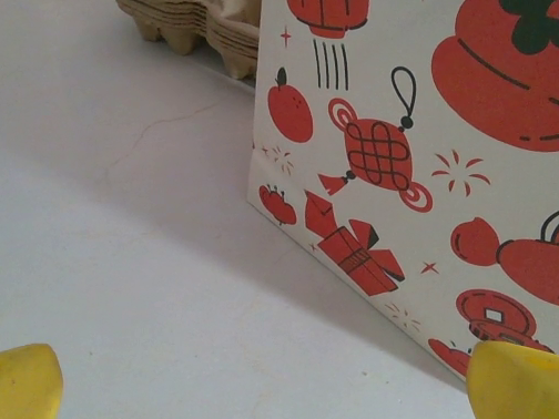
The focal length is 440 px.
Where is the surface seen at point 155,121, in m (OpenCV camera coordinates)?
(-0.108, -0.077, 0.372)

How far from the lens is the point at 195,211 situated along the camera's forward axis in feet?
1.044

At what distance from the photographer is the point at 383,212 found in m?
0.221

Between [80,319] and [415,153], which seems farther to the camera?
[80,319]

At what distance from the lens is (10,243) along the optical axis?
28.1 centimetres

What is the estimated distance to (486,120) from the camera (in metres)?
0.158

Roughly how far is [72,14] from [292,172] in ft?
1.191

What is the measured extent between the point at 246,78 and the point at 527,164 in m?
0.313

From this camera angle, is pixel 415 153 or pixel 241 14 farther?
pixel 241 14

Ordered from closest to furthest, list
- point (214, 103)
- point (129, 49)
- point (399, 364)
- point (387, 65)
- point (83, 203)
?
point (387, 65), point (399, 364), point (83, 203), point (214, 103), point (129, 49)

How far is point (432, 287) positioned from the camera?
229 millimetres

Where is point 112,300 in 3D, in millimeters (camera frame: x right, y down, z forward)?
(-104, 57, 267)

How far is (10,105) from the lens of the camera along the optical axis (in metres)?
0.362

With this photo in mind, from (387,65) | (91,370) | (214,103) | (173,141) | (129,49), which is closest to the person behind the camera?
(387,65)

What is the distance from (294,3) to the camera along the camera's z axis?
0.188 meters

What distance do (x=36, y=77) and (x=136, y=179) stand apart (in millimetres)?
165

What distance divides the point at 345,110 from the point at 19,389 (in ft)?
0.544

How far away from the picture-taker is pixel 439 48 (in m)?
0.155

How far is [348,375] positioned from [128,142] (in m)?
0.244

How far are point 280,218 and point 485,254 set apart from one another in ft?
0.479

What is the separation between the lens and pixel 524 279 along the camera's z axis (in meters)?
0.188

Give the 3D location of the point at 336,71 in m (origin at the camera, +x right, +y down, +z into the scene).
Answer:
(0.025, -0.061, 0.192)

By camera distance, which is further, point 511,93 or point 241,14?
point 241,14
